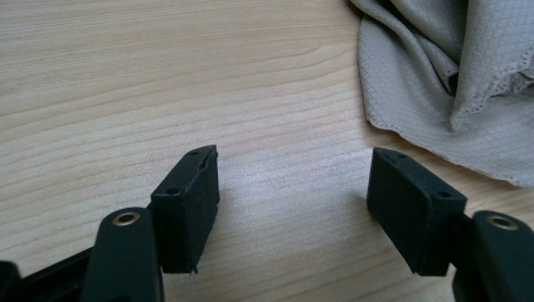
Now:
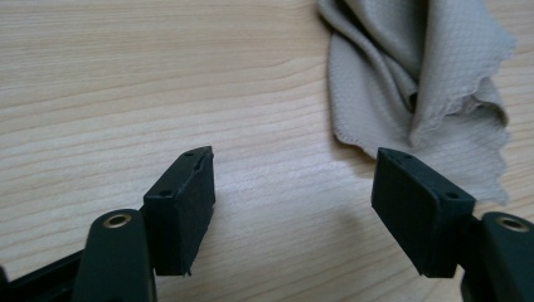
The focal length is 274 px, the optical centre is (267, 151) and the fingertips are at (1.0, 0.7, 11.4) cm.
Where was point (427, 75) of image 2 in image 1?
[469, 52]
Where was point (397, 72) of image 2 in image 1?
[434, 53]
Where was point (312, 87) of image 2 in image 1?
[343, 74]
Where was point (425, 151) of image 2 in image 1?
[467, 136]
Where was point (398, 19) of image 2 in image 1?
out of view
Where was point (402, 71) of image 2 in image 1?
[439, 51]
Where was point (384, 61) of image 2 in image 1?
[419, 42]
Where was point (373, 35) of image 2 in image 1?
[406, 16]
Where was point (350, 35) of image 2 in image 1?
[381, 19]
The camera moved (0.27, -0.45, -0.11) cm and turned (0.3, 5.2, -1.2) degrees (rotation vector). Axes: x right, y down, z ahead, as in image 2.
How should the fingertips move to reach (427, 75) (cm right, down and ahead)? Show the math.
Match in image 1: (469, 52)
Lens distortion: small
Without the rotation = (469, 52) rotated by (-0.3, -5.2, 1.2) degrees = (434, 63)
Parallax in y = 63 - 75 = -12 px
Pixels from centre = 63 - 151 = -88 px
Depth = (focal length · move down - pixels from centre · move ahead) / parallax = (274 · (-0.45) - (-88) · (-0.11)) / (-12) = (-123.3 - 9.68) / (-12) = -132.98 / (-12) = 11.1 cm
Right of the camera = (x - centre x) · depth / focal length = (427 - 267) · 11.1 / 274 = 6.5 cm
Down from the camera = (y - centre y) · depth / focal length = (75 - 151) · 11.1 / 274 = -3.1 cm
From the fingertips = (right, down, depth) - fingertips = (6.5, -3.1, 11.1) - (1.0, 0.7, 11.4) = (5.5, -3.8, -0.3) cm
Would the fingertips close on that exact spot? no
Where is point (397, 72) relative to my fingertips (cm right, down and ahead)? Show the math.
Match in image 1: (434, 53)
Lens distortion: small
Without the rotation = (434, 53) rotated by (-0.3, -5.2, 1.2) degrees = (403, 62)
Parallax in y = 62 - 72 = -10 px
Pixels from centre = 62 - 151 = -89 px
Depth = (focal length · move down - pixels from centre · move ahead) / parallax = (274 · (-0.45) - (-89) · (-0.11)) / (-10) = (-123.3 - 9.79) / (-10) = -133.09 / (-10) = 13.3 cm
Right of the camera = (x - centre x) · depth / focal length = (397 - 267) · 13.3 / 274 = 6.3 cm
Down from the camera = (y - centre y) · depth / focal length = (72 - 151) · 13.3 / 274 = -3.8 cm
From the fingertips = (right, down, depth) - fingertips = (6.3, -3.8, 13.3) - (1.0, 0.7, 11.4) = (5.3, -4.5, 1.9) cm
Would the fingertips close on that exact spot? no
